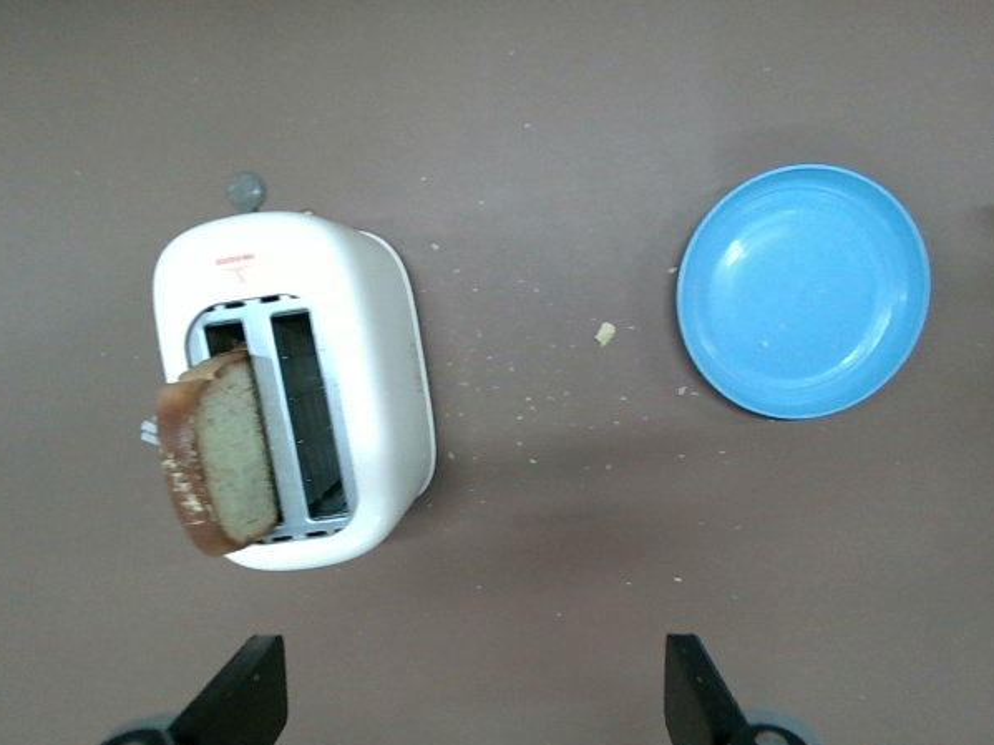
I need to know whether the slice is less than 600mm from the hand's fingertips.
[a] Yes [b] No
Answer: a
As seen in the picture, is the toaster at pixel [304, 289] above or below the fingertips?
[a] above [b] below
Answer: a
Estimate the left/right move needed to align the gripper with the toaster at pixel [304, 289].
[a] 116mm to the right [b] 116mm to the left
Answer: b
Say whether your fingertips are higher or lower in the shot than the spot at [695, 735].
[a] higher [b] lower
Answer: a
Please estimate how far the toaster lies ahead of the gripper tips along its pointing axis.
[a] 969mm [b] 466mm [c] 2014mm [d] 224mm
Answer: d
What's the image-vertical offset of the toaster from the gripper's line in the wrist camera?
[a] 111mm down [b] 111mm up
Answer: b
